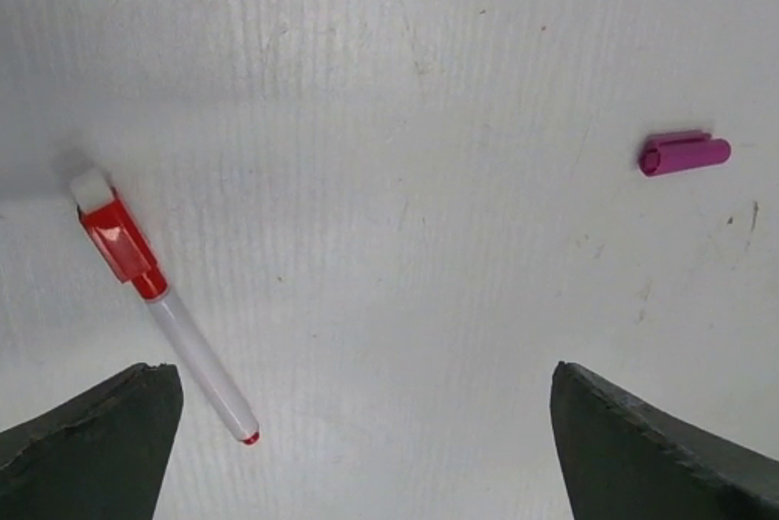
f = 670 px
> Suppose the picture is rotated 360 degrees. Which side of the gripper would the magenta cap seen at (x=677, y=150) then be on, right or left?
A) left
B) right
B) right
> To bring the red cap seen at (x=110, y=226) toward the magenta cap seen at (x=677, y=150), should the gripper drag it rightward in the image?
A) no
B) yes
B) yes
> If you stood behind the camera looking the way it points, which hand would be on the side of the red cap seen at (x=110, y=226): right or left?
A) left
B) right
A) left
